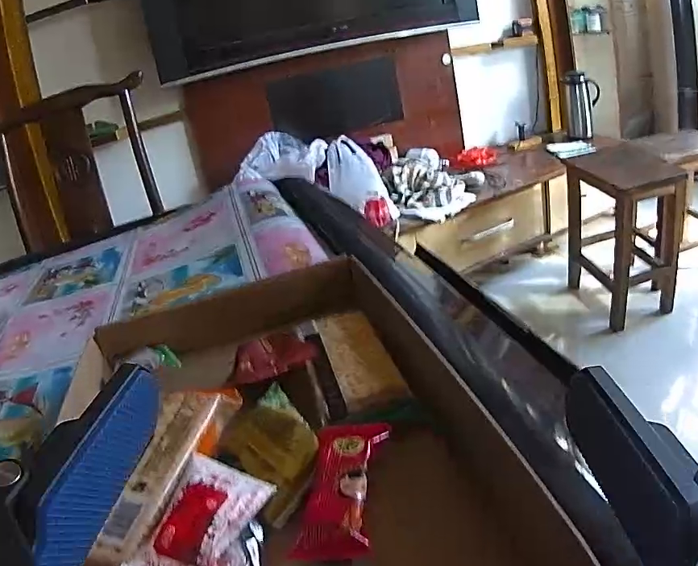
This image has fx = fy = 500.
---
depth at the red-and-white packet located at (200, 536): 0.16 m
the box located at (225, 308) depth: 0.35 m
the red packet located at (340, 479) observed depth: 0.20 m
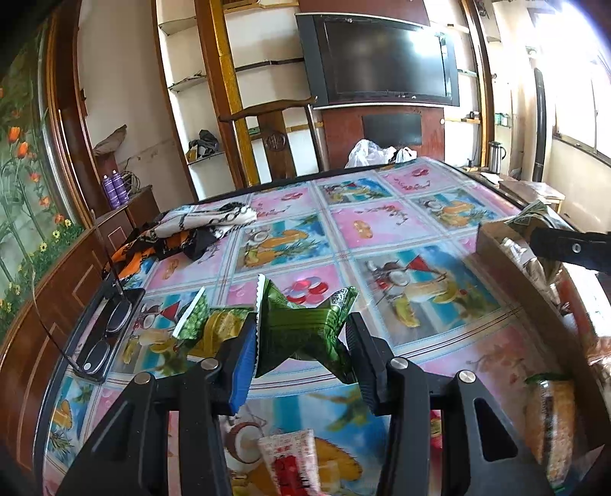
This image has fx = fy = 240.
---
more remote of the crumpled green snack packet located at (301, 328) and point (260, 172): point (260, 172)
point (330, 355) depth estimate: 0.09 m
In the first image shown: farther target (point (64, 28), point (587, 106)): point (587, 106)
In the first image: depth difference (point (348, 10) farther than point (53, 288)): 1.02 m
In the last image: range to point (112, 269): 0.23 m
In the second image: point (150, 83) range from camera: 0.99 m
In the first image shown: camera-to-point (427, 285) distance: 0.39 m
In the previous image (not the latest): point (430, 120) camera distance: 1.94 m
